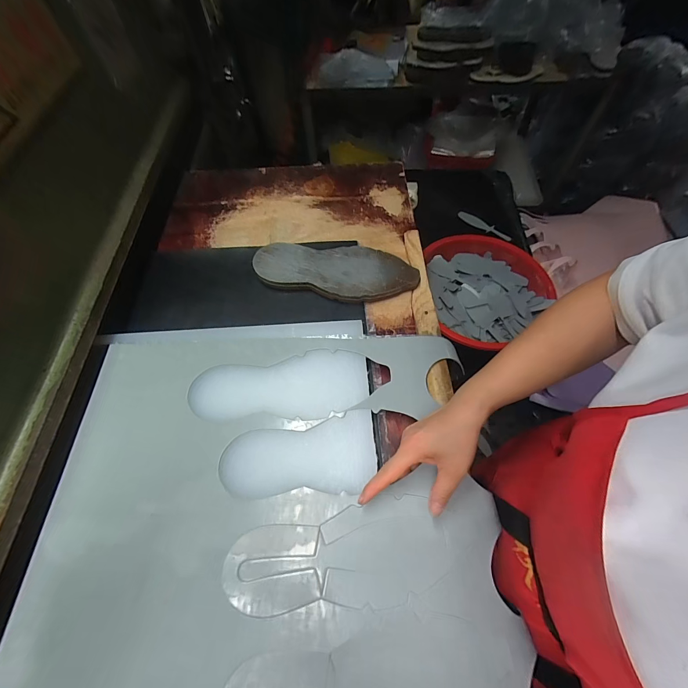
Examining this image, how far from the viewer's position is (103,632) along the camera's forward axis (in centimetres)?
32.0

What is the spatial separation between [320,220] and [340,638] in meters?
0.61

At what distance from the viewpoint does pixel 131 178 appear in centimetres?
53.0

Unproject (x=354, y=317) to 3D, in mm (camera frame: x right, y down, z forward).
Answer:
(16, -41, 495)

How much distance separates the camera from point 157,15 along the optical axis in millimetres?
597

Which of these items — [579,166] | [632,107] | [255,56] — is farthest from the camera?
[579,166]

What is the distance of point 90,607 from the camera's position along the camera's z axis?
32.9cm

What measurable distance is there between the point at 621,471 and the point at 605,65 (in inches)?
63.59

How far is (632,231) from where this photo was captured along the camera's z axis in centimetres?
137.0

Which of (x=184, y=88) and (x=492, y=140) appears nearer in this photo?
(x=184, y=88)

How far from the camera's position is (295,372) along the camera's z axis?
448 millimetres

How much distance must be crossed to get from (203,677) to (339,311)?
0.44m

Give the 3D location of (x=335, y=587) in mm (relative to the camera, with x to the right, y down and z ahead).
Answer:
(-9, 253, 334)

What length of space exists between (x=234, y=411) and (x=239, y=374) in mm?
53

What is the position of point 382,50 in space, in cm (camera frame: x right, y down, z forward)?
(13.6, -103.1, 113.5)

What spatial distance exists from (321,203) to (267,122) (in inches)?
37.14

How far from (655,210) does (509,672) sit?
1779 mm

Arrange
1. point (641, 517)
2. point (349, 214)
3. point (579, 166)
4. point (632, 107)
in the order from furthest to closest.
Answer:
point (579, 166)
point (632, 107)
point (349, 214)
point (641, 517)

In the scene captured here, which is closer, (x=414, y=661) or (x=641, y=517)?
(x=641, y=517)

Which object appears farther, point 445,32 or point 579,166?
point 579,166

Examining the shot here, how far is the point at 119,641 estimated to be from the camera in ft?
1.04

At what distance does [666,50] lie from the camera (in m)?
1.11

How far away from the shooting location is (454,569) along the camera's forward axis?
13.49 inches
